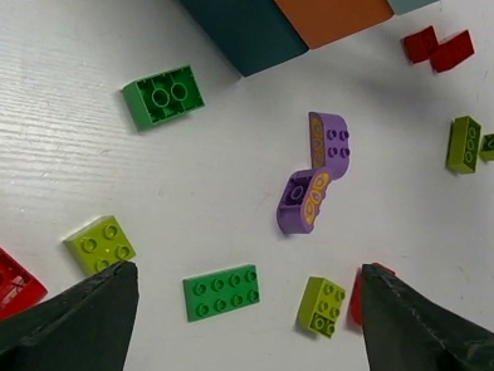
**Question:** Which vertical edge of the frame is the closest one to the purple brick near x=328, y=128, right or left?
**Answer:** Right.

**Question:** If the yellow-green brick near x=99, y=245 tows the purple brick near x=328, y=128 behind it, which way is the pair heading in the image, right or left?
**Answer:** Left.

